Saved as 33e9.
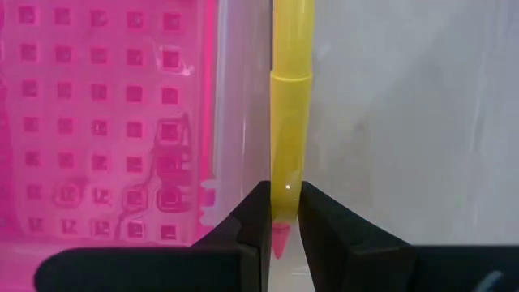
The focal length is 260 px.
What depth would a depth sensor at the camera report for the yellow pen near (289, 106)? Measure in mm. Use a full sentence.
Measured from the camera, the yellow pen near (289, 106) is 71 mm away.
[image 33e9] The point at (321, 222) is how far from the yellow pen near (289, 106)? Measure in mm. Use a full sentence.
The estimated distance from the point at (321, 222) to the yellow pen near (289, 106) is 34 mm.
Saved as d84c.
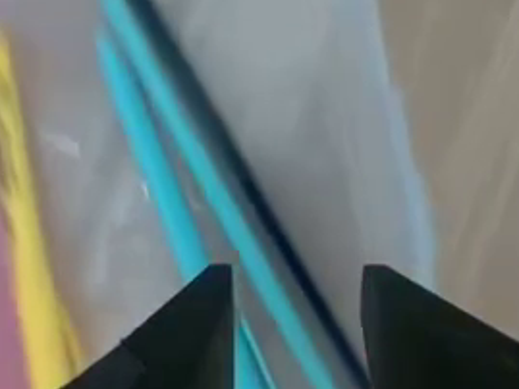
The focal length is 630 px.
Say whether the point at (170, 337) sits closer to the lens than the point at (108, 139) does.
Yes
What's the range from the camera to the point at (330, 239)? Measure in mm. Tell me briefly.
The depth at the point at (330, 239) is 191 mm.
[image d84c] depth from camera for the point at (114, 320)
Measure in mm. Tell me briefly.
The depth of the point at (114, 320) is 191 mm.
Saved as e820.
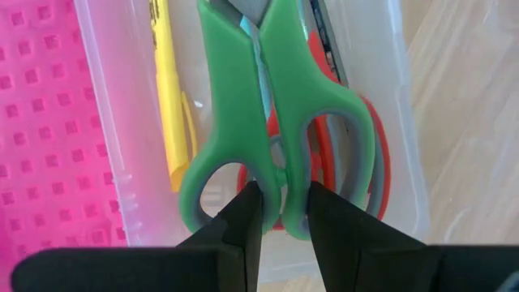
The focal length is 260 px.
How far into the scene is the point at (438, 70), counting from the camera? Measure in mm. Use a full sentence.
Relative to the camera, the point at (438, 70) sits at a depth of 139 mm.
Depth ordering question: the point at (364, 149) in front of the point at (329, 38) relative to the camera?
Yes
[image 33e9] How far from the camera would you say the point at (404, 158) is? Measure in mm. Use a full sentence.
In camera coordinates, the point at (404, 158) has a depth of 127 mm.
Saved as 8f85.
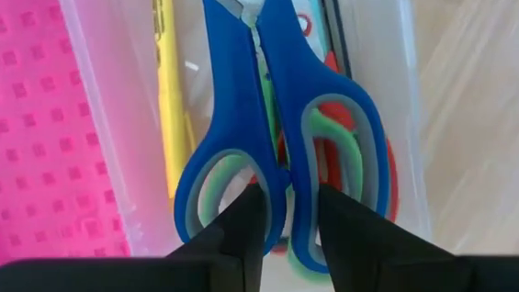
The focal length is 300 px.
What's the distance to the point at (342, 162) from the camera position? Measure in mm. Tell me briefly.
The depth at the point at (342, 162) is 102 mm.
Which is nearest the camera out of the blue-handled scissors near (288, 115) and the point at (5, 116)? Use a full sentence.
Between the point at (5, 116) and the blue-handled scissors near (288, 115), the nearer to the camera turns out to be the blue-handled scissors near (288, 115).
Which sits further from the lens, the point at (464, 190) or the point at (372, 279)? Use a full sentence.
Looking at the point at (372, 279) and the point at (464, 190), the one further back is the point at (464, 190).
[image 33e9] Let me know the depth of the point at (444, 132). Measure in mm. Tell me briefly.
The depth of the point at (444, 132) is 126 mm.
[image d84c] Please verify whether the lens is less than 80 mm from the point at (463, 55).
No
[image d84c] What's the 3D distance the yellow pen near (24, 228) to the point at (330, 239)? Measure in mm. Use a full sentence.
Measured point to point, the yellow pen near (24, 228) and the point at (330, 239) are 91 mm apart.
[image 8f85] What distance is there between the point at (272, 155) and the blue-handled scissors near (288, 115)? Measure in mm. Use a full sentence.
The actual distance between the point at (272, 155) and the blue-handled scissors near (288, 115) is close to 13 mm.
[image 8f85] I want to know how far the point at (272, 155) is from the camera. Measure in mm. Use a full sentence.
The point at (272, 155) has a depth from the camera of 94 mm.
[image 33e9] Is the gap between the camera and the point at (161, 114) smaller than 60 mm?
No
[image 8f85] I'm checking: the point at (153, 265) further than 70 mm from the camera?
No
